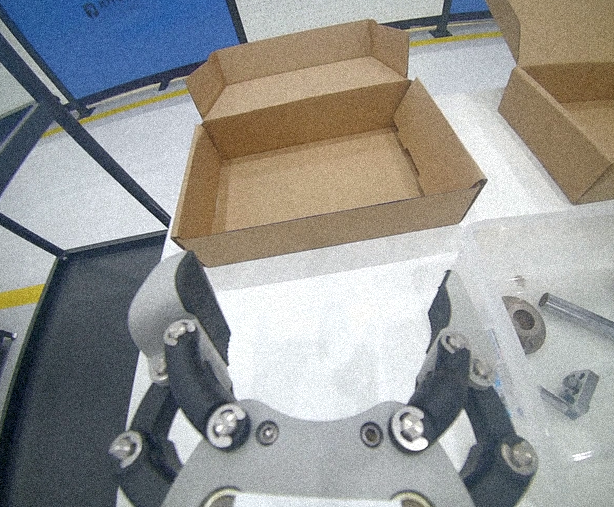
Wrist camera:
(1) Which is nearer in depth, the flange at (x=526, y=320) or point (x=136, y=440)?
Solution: Point (x=136, y=440).
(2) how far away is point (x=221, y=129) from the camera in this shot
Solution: 36.0 centimeters.
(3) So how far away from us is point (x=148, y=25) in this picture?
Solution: 153.9 centimeters.
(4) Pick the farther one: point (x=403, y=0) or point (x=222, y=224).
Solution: Point (x=403, y=0).
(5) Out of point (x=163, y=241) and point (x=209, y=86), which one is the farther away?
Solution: Point (x=163, y=241).
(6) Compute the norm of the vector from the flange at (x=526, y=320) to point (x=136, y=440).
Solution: 29.9 centimeters.
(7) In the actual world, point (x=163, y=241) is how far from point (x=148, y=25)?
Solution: 196.1 centimeters.
